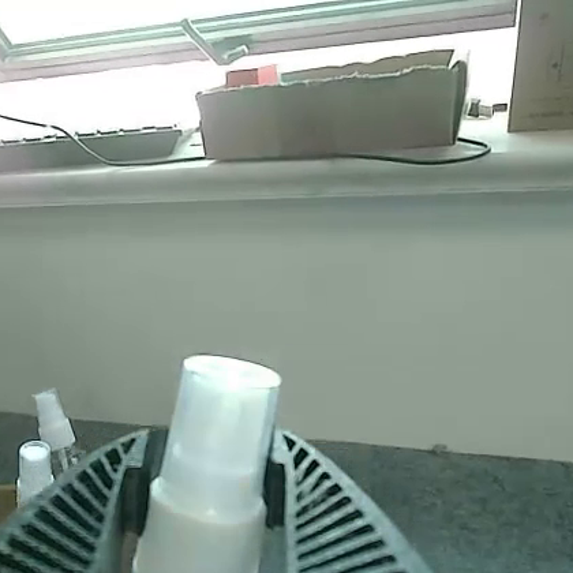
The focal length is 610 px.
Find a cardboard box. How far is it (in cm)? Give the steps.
Position in the image: (393, 103)
Opposite edges: (203, 120), (464, 96)
Apparent size = sqrt((464 - 203)**2 + (120 - 96)**2) = 262 px
Real size ~ 17.7 cm
Distance from the camera = focal length * real size / apparent size = 610 * 17.7 / 262 = 41.2 cm
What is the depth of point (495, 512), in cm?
46.7
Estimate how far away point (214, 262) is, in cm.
52.6
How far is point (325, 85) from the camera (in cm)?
40.2
